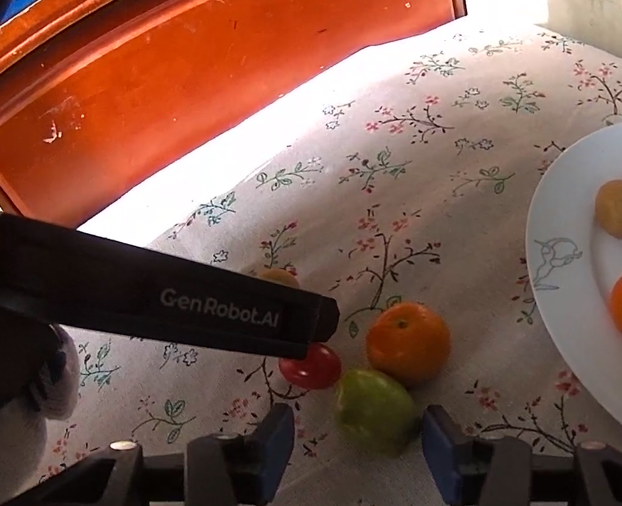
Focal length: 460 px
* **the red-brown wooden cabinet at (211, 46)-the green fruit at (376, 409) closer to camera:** green fruit
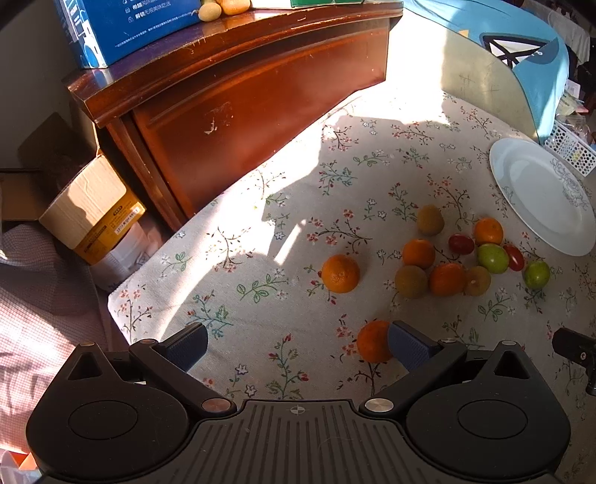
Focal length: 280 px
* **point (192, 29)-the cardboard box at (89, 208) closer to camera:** point (192, 29)
